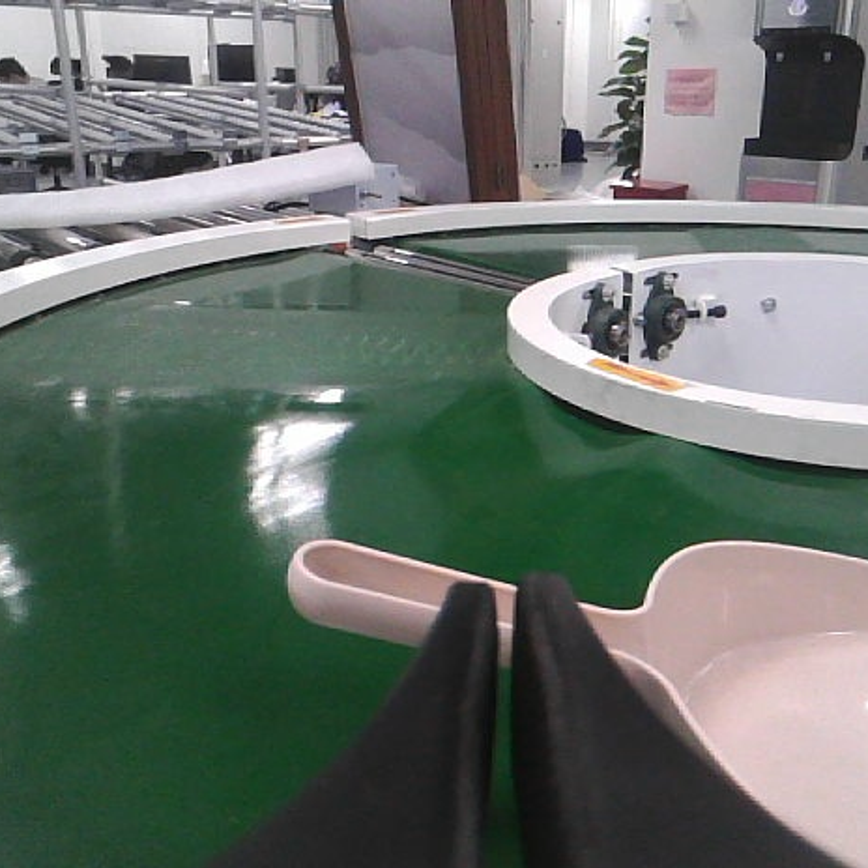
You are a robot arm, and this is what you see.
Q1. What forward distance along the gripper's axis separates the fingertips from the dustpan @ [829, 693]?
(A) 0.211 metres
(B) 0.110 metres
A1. (A)

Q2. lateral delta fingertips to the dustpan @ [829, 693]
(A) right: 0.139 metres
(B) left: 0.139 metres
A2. (A)

